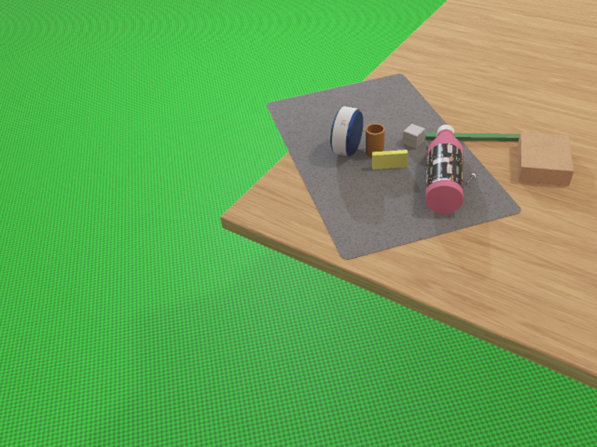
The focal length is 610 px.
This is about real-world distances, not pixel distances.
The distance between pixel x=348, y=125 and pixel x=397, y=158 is 10.4 cm.
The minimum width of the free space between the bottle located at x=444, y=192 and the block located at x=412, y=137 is 2.3 cm.
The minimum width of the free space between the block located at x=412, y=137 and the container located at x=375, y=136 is 4.0 cm.
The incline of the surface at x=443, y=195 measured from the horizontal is 90 deg.
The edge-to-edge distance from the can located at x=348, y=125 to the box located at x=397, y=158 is 4.0 cm.
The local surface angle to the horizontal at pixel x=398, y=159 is 90 deg.
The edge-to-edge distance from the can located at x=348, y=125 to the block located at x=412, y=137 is 7.3 cm.
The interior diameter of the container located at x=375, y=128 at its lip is 2.9 cm.
